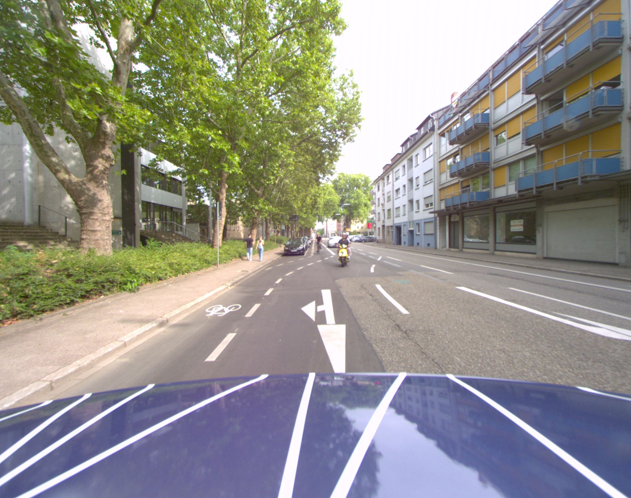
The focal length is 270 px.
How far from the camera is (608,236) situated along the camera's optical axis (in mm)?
11659

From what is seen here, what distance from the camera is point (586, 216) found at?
1256cm

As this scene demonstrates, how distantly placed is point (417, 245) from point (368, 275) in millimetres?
24293

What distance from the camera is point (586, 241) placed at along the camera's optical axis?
1269cm

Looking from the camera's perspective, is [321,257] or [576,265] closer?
[576,265]

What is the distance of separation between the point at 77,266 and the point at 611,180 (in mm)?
17579

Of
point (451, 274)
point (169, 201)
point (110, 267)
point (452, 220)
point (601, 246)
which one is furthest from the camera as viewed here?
point (169, 201)

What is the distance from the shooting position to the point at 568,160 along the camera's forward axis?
13.3 metres

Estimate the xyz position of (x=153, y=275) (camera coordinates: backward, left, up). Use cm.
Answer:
(-816, 493, -81)

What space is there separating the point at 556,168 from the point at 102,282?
19.6 m

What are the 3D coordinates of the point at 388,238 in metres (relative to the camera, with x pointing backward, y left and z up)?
(-45.68, -12.44, 1.85)

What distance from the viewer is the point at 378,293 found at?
25.2 ft

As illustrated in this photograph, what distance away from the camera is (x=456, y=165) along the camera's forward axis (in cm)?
2172

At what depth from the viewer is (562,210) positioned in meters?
13.7

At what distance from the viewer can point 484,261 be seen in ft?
53.7

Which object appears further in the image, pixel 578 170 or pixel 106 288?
pixel 578 170

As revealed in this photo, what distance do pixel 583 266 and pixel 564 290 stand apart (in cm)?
682

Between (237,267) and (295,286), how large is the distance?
644 cm

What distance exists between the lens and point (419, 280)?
379 inches

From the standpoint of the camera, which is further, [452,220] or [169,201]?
[169,201]

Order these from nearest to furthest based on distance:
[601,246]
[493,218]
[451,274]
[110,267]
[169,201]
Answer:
[110,267] < [451,274] < [601,246] < [493,218] < [169,201]

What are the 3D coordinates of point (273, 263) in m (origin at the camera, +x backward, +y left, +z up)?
(-17.84, 2.81, -0.96)

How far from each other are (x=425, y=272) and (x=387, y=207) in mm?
36292
